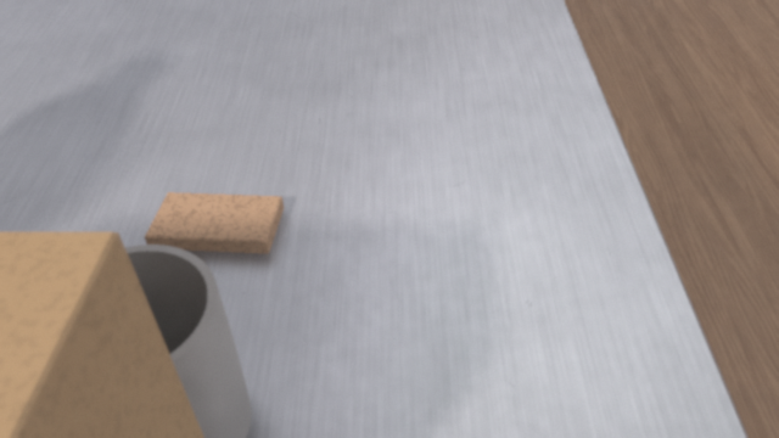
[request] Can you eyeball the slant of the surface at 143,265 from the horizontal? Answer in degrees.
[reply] about 90°
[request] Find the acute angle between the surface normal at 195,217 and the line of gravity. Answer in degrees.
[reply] about 0°
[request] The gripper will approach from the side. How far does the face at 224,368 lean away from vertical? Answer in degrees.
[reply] about 0°
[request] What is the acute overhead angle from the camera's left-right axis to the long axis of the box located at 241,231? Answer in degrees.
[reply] about 6°
